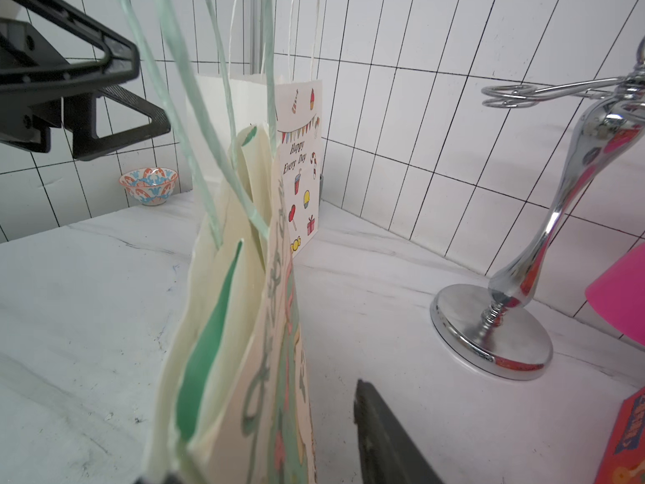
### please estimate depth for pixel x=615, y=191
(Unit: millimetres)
444

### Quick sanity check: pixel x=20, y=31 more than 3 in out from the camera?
Yep

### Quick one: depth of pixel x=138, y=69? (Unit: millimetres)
140

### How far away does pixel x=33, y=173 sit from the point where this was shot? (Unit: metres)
0.455

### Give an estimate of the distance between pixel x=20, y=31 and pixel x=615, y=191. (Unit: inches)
25.4

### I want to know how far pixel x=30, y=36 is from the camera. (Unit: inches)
5.3

